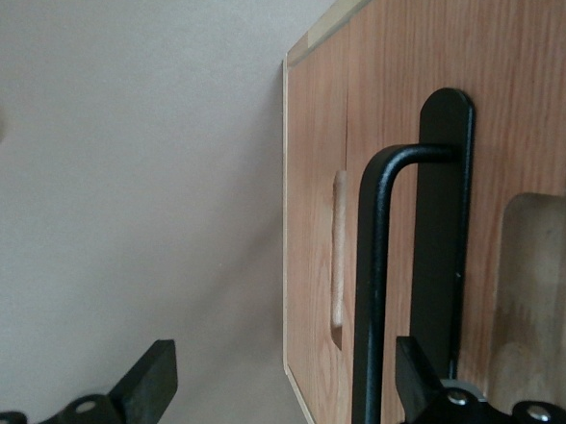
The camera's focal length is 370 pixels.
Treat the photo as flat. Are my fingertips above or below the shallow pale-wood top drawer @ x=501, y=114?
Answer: below
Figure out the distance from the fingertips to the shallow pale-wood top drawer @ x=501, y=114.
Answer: 11.8 cm
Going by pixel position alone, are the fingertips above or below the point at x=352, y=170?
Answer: below
